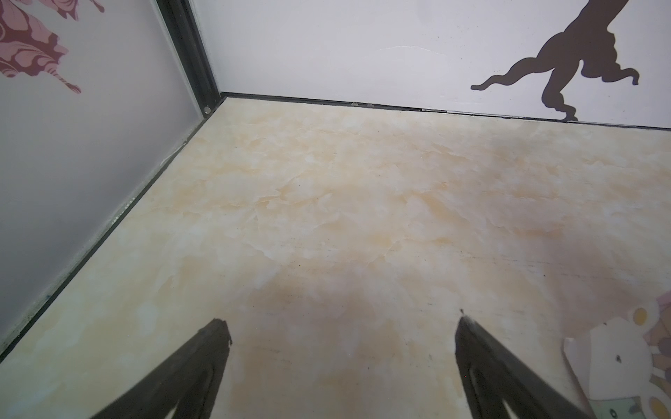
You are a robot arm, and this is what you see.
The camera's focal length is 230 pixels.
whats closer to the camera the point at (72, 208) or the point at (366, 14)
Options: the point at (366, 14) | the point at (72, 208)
the point at (72, 208)
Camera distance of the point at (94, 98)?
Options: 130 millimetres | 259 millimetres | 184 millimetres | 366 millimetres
259 millimetres
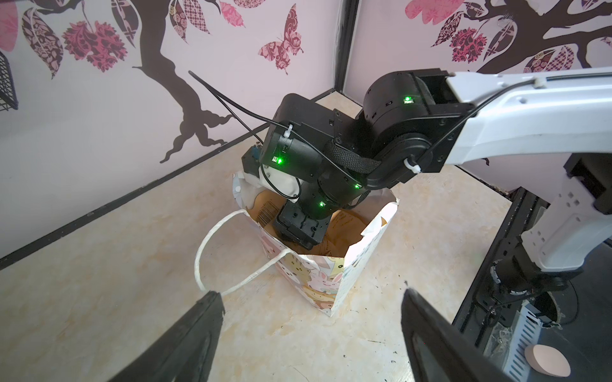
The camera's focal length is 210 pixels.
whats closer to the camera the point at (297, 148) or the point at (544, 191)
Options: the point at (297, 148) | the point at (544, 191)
the point at (297, 148)
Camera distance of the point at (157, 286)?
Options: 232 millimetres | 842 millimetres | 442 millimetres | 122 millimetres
442 millimetres
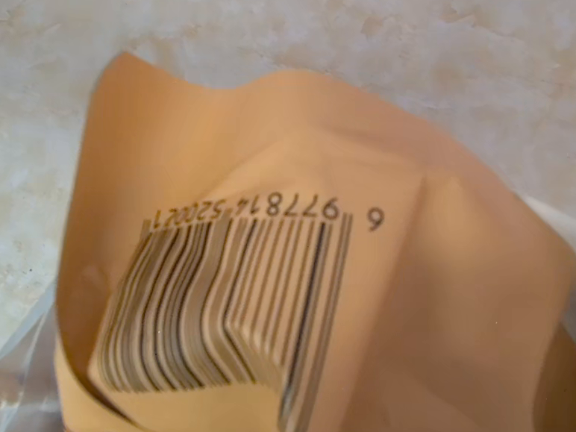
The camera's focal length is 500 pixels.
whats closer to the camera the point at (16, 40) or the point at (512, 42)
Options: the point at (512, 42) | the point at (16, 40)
the point at (512, 42)
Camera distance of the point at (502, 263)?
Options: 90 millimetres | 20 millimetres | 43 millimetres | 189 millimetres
90 millimetres
